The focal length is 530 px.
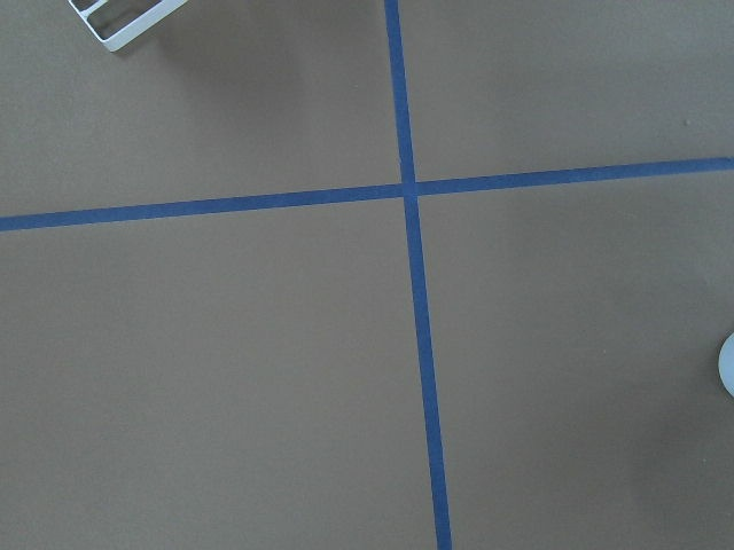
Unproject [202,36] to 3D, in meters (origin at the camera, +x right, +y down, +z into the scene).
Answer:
(-0.120, -0.176, 0.386)

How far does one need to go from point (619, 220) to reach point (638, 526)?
8.41 inches

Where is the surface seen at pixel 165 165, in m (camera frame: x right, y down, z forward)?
(-0.143, -0.080, 0.379)

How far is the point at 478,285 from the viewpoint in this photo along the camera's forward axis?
37.7 centimetres

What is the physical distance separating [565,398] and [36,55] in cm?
45.1

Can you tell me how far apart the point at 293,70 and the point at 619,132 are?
0.241 m

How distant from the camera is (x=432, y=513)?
1.199 ft

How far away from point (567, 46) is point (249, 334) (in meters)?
0.310

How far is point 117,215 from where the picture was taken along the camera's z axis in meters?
0.375

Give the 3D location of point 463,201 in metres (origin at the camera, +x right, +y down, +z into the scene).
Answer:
(0.069, -0.055, 0.381)

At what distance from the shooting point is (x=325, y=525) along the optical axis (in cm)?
36.4

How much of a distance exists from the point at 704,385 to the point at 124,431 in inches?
15.96

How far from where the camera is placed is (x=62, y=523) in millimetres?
361

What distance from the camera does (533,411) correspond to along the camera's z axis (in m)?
0.371

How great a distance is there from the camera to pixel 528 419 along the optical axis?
37.1 cm

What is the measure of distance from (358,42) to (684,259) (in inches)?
11.07

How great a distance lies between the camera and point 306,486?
365 mm

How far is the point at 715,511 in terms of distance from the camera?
0.369 meters
